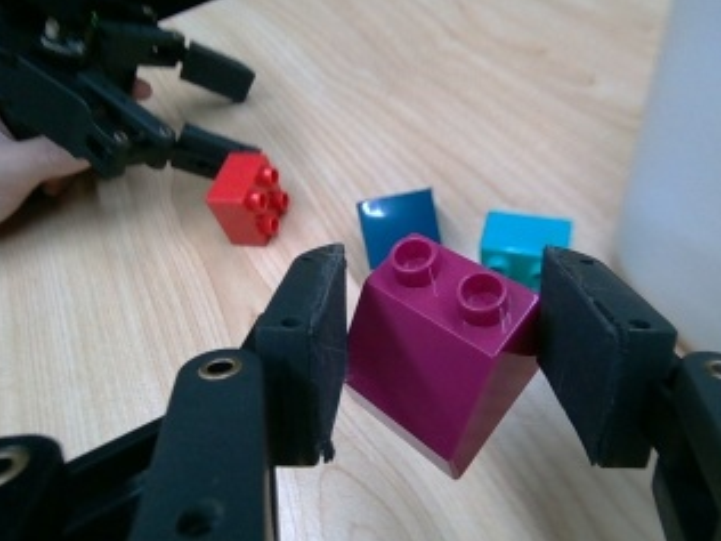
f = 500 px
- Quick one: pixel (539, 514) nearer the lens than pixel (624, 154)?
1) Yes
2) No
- 1)
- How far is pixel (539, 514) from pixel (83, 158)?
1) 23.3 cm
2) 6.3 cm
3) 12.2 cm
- 1)
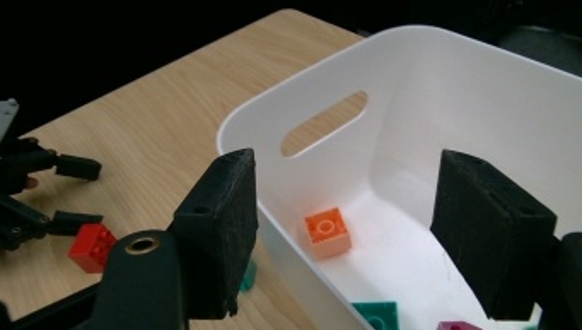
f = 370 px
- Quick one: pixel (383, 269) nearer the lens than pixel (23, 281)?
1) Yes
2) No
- 1)
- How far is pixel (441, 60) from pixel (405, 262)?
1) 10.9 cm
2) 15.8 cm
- 2)
